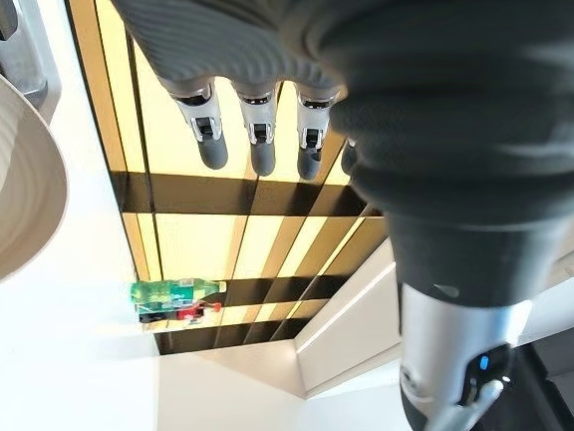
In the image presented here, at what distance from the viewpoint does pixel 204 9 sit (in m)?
0.073

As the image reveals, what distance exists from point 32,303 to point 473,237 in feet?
1.167

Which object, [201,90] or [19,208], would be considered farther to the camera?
[19,208]

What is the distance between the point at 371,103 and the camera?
0.202ft

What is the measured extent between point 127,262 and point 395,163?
80.3 centimetres

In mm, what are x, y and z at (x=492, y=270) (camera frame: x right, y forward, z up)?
(42, 63, -11)

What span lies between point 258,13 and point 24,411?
359 millimetres

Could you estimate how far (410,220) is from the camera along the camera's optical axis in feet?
0.219

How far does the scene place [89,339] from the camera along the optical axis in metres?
0.435

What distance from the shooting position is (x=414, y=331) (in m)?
0.081

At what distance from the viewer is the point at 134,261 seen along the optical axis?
0.826 m

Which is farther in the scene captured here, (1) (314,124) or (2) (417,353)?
(1) (314,124)

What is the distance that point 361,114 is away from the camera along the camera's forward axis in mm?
64

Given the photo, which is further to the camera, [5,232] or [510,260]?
[5,232]

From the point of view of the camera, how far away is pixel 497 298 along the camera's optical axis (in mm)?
66

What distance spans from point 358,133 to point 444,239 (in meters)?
0.028

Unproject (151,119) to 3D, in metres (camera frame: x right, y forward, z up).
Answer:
(-0.259, 0.612, 0.183)

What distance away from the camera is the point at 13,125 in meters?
0.224

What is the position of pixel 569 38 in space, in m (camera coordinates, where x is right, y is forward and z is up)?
(0.039, 0.045, 0.025)

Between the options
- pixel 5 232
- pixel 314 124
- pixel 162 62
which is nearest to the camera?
pixel 162 62

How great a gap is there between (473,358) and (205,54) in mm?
103

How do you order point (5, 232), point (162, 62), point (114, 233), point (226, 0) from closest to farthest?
point (226, 0), point (162, 62), point (5, 232), point (114, 233)

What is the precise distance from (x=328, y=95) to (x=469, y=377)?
114mm
